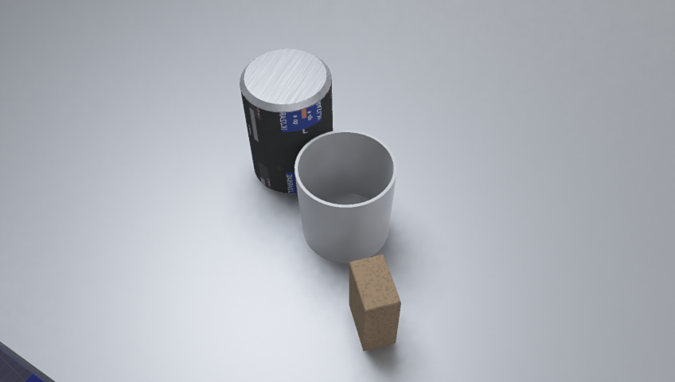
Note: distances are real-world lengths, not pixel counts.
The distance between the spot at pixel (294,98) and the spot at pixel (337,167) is 0.08m.
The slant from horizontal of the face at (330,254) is 88°.
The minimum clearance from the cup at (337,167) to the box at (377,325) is 0.03m.
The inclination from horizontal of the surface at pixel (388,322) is 90°.
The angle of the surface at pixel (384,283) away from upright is 90°.
